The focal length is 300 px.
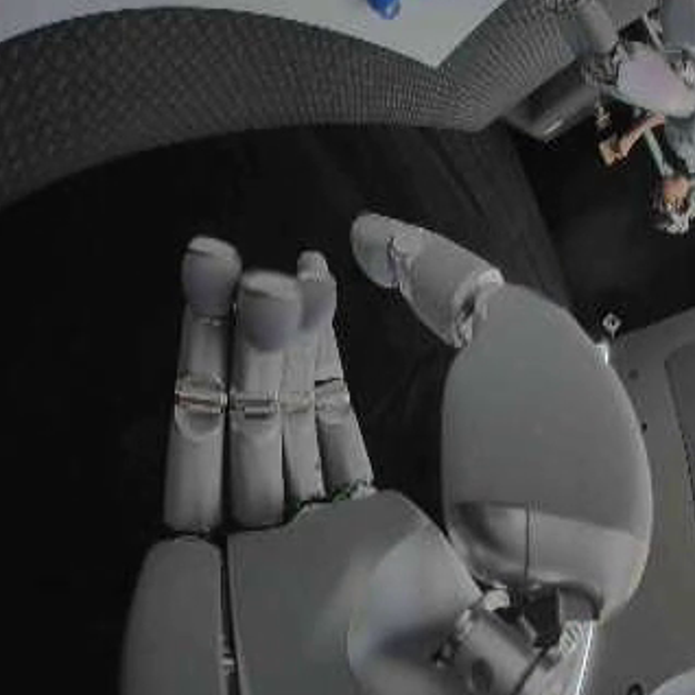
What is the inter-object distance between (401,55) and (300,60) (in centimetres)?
11.6

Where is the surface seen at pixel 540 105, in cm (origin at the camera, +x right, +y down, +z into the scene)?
(89.5, -90.9, 100.6)

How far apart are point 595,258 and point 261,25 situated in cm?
383.9

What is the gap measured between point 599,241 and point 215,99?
3725 mm

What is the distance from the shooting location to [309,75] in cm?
21.0

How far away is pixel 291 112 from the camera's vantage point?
0.245 meters

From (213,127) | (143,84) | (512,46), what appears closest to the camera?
(143,84)

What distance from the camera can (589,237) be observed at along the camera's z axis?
2458mm

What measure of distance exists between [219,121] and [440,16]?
21.3cm

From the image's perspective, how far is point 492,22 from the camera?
0.227 meters

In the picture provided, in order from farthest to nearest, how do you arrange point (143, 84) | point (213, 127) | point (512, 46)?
point (512, 46) → point (213, 127) → point (143, 84)

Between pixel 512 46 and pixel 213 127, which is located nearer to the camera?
pixel 213 127

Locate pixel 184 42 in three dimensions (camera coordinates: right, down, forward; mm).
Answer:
(-102, -143, 125)

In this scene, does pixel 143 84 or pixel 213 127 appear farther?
pixel 213 127

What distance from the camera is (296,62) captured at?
18.9 cm

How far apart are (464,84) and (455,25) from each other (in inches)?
6.32

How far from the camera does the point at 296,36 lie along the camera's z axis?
164mm

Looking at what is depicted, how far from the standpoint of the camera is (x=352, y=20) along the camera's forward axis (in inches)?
6.60

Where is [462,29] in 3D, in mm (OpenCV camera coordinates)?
(115, -268, 222)

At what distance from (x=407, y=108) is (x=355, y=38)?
0.623ft

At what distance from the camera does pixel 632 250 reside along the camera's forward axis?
2.249 meters

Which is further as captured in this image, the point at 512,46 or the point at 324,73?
the point at 512,46

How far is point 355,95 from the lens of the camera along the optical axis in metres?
0.269
